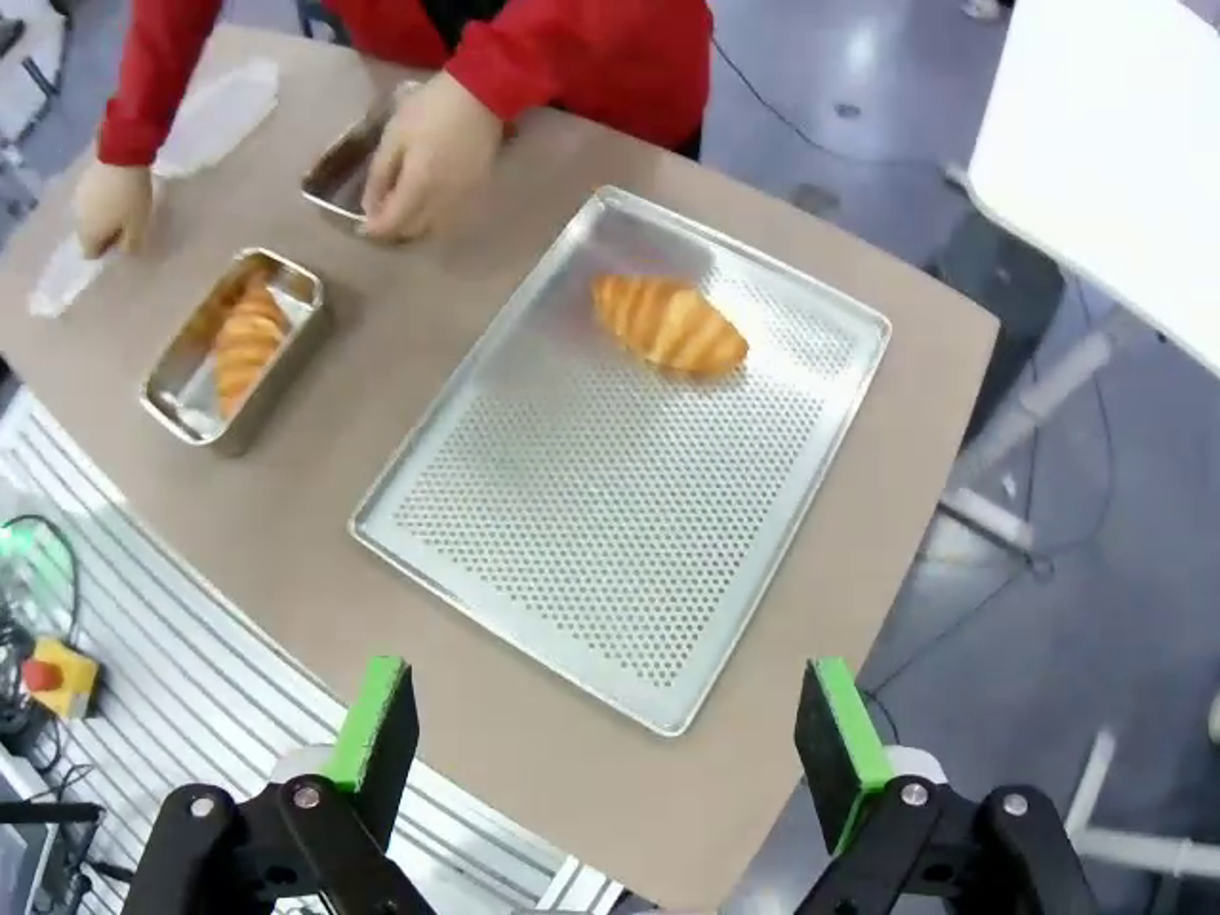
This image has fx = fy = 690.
- Looking at the tray at x=603, y=506, how wide is it?
A) 621 millimetres B) 2487 millimetres C) 1242 millimetres D) 310 millimetres
- D
- Give the depth of the croissant at x=662, y=319 relative to the camera.
A) 1031 millimetres B) 288 millimetres C) 545 millimetres D) 1949 millimetres
- C
- Determine the length of the croissant at x=662, y=319.
A) 115 millimetres B) 165 millimetres C) 238 millimetres D) 80 millimetres
- A
